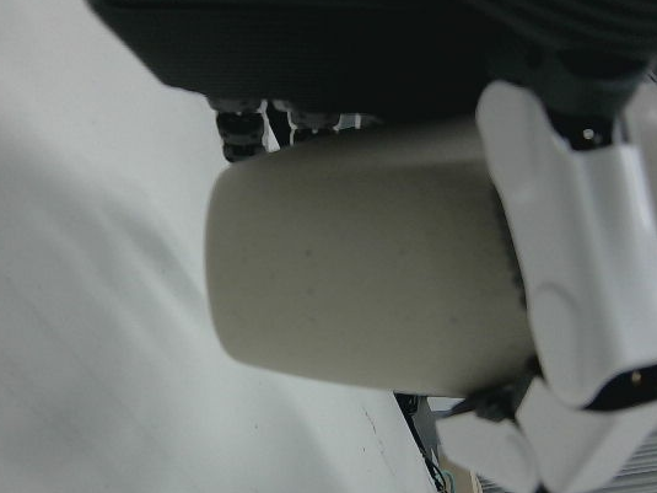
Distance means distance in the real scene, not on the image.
**Question:** Distance, pixel 267,312 to pixel 644,75? Reply in plain English.
**Answer:** Straight line: 81 millimeters.

**Question:** Of pixel 582,351 and pixel 267,312, which is a longer way from the camera? Reply in plain English.
**Answer:** Probably pixel 267,312.

**Question:** Which is nearest the camera out of pixel 644,75 and pixel 111,167? Reply in plain English.
**Answer:** That's pixel 644,75.

**Question:** Quick one: how much further out is pixel 92,187 than pixel 447,68? Reply in plain English.
**Answer:** by 181 millimeters

